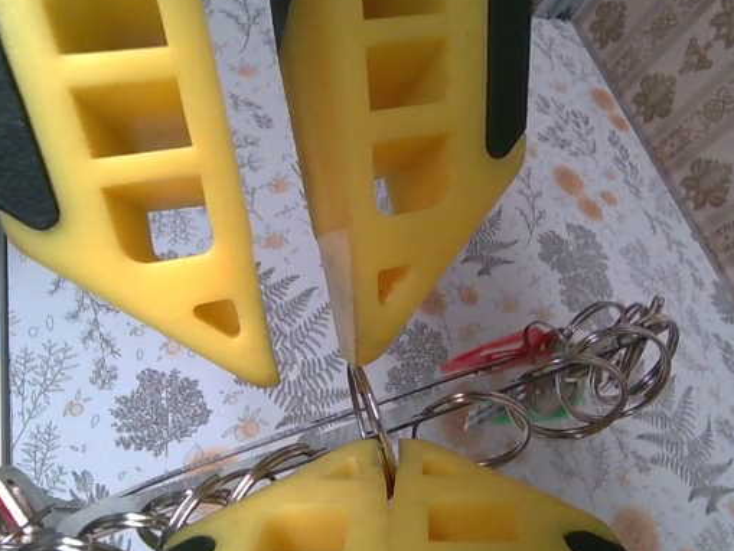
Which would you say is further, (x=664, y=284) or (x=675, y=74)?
(x=675, y=74)

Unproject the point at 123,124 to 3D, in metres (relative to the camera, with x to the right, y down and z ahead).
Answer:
(-0.030, -0.019, 0.070)

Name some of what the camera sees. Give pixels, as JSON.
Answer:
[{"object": "green tag", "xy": [503, 414]}, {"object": "red tag", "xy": [499, 349]}]

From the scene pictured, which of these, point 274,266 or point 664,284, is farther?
point 664,284

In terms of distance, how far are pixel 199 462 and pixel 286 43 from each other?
1.124 feet

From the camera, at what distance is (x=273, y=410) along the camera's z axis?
0.41 m

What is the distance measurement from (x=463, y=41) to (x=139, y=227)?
1.91 inches

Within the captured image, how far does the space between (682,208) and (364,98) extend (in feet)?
2.44

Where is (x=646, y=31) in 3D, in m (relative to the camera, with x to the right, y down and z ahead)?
(0.382, -0.333, 0.742)

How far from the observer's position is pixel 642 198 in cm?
66.5

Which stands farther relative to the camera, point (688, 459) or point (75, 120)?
point (688, 459)

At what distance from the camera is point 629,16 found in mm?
763

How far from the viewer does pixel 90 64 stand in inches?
2.32

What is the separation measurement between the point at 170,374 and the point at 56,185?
1.193ft

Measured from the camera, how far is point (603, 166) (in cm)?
66.8

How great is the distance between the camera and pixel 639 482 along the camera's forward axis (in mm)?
485

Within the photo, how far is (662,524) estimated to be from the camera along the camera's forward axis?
0.47 metres

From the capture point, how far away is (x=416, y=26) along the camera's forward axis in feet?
0.22
